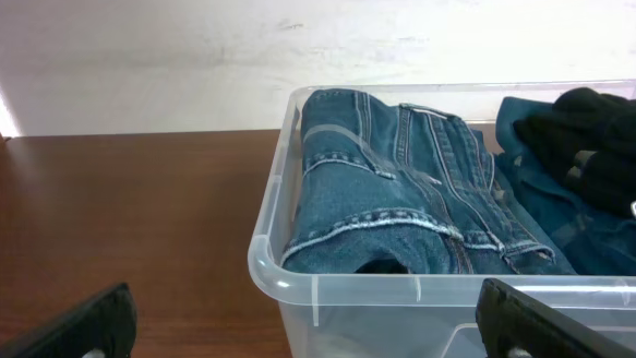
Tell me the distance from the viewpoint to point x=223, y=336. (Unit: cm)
Approx. 28.4cm
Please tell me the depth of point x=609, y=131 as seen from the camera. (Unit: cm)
Approx. 28.3cm
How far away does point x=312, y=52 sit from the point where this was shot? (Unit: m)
Approx. 0.566m
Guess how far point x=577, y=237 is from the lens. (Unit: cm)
Approx. 27.4cm
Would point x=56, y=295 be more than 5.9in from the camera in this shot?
Yes
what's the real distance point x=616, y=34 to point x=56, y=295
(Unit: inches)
Approx. 31.9in
